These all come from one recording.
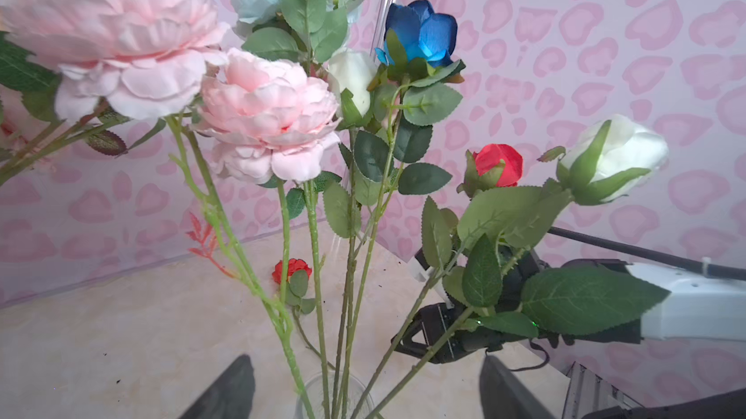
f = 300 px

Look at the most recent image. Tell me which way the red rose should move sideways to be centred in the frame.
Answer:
left
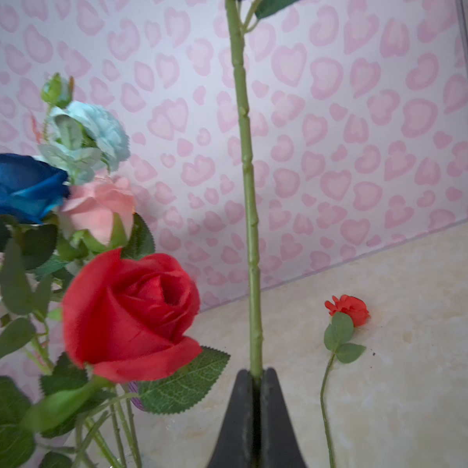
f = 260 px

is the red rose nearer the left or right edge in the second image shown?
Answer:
left
